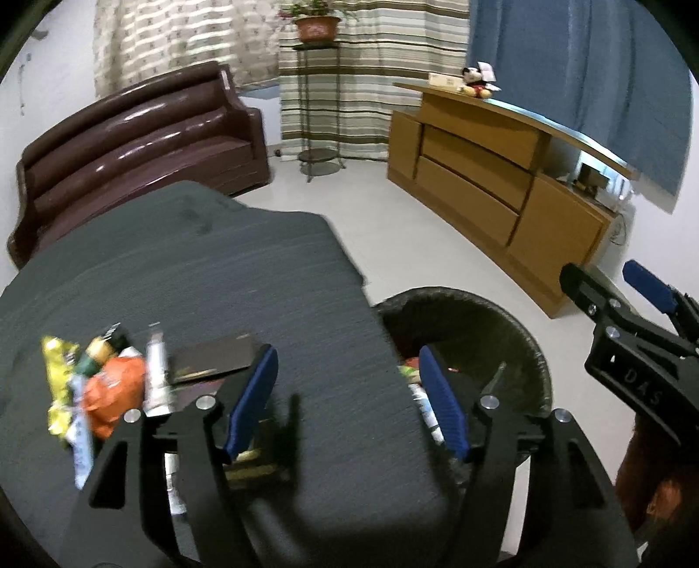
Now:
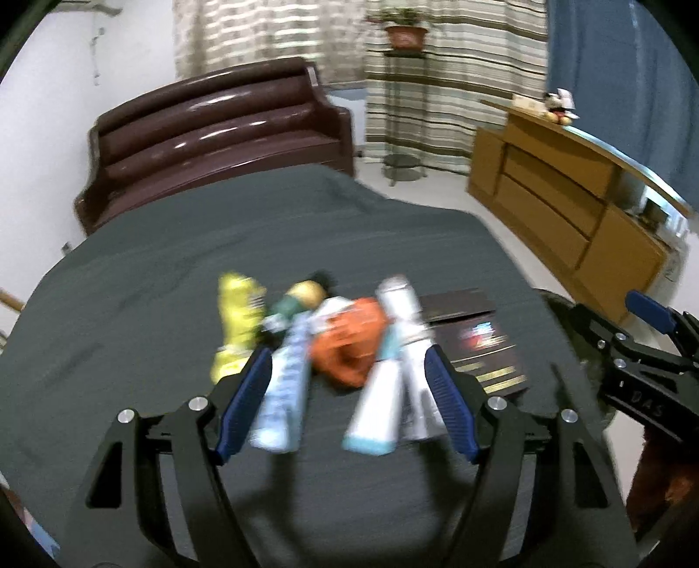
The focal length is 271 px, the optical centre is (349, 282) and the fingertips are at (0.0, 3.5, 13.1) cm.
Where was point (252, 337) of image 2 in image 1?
[67, 393]
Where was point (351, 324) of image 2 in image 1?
[94, 390]
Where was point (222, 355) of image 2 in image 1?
[51, 410]
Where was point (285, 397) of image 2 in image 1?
[80, 450]
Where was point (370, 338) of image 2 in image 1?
[116, 402]
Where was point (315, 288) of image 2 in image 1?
[102, 344]
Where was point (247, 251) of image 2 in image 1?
[82, 302]
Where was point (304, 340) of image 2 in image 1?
[83, 400]
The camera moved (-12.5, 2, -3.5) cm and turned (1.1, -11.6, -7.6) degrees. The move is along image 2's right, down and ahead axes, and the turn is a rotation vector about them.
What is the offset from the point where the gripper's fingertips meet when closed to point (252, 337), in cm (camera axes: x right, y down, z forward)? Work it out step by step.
Match in image 1: (67, 393)
Lens distortion: too large to triangulate
Estimated depth: about 16.7 cm
Right of the camera: about -6.4 cm
Down from the camera: about 3.6 cm
Offset = (right, down, depth) - fingertips = (-6.4, 3.6, 16.7) - (0.0, 3.5, 13.1) = (-6.4, 0.1, 3.6) cm
Between the fingers? no
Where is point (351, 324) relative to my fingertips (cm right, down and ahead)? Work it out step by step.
Match in image 1: (94, 390)
Lens distortion: too large to triangulate
Estimated depth: about 14.7 cm
Right of the camera = (x - centre x) * depth / focal length = (351 - 349) * 14.7 / 271 = 0.1 cm
Down from the camera = (y - centre y) * depth / focal length = (324 - 282) * 14.7 / 271 = 2.3 cm
Offset = (right, down, depth) - fingertips = (0.1, 2.3, 14.7) - (0.0, 3.5, 13.1) = (0.1, -1.2, 1.6) cm
Between the fingers? no
